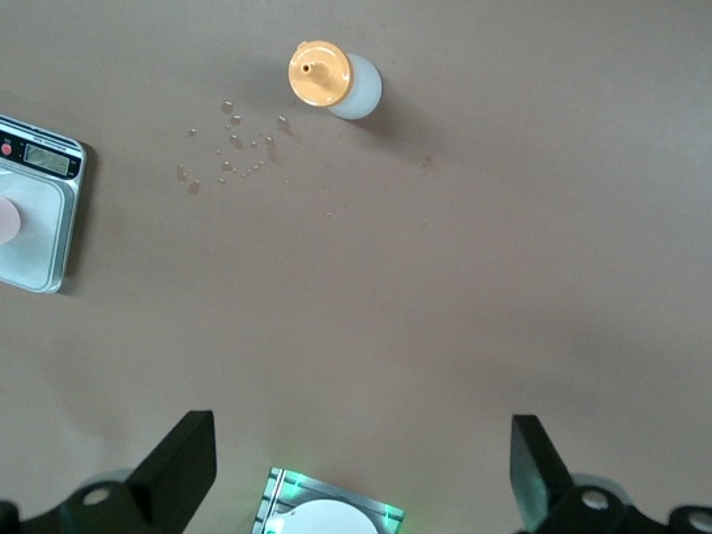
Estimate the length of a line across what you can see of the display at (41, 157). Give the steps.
Physical span ~ 5.3 cm
Edge pixels: (25, 152), (67, 167)
Span in pixels = sqrt((67 - 25)**2 + (167 - 152)**2) = 45 px
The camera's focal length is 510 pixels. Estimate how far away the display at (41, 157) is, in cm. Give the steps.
Distance from the camera = focal length * physical span / span in pixels = 510 * 5.3 / 45 = 60.1 cm
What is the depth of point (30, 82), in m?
0.606
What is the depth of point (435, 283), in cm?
62.6
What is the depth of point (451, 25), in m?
0.557
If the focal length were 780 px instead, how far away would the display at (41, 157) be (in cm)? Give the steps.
Distance from the camera = focal length * physical span / span in pixels = 780 * 5.3 / 45 = 91.9 cm
